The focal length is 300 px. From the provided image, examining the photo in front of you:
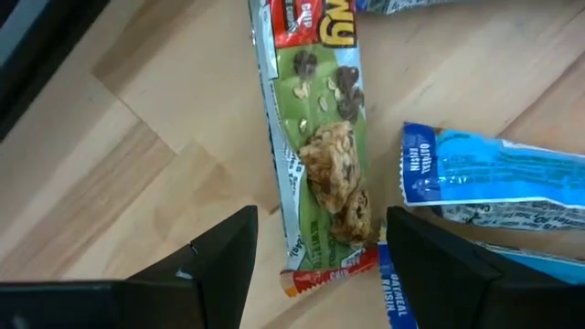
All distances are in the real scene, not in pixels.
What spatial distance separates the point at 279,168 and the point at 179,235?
61 millimetres

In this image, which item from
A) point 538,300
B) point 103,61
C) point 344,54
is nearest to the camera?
point 538,300

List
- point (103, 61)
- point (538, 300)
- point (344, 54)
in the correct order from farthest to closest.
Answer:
1. point (103, 61)
2. point (344, 54)
3. point (538, 300)

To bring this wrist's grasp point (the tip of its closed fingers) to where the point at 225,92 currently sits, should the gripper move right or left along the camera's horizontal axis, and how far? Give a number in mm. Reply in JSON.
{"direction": "left", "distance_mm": 36}

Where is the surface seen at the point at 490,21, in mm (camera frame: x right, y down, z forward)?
(67, -50, 100)

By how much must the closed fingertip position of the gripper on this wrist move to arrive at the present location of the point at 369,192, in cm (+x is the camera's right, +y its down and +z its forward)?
(1.9, -0.9, 0.7)

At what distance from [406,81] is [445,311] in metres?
0.074

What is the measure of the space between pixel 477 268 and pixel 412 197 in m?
0.039

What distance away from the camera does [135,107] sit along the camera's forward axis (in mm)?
112

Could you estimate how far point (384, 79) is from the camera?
106 mm

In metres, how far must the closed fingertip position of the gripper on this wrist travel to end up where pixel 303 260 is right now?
0.018

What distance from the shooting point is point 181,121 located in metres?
0.112

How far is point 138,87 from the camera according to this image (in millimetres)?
110

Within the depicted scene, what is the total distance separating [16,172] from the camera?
0.120 metres

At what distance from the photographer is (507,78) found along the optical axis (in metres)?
0.104

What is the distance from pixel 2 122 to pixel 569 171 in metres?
0.198

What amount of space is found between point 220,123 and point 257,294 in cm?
7.6

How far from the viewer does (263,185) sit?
11.8cm

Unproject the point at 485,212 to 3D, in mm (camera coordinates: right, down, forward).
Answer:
(61, 14, 94)

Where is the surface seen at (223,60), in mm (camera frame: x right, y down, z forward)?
(-26, -38, 106)

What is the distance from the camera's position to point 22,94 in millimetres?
109

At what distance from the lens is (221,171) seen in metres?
0.117

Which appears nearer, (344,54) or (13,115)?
(344,54)

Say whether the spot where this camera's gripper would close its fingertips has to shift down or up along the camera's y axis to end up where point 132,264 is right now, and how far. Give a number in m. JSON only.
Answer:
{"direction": "down", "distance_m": 0.024}

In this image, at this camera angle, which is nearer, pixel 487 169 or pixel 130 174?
pixel 487 169

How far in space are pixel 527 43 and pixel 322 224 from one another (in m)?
0.094

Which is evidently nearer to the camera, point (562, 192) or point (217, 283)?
point (217, 283)
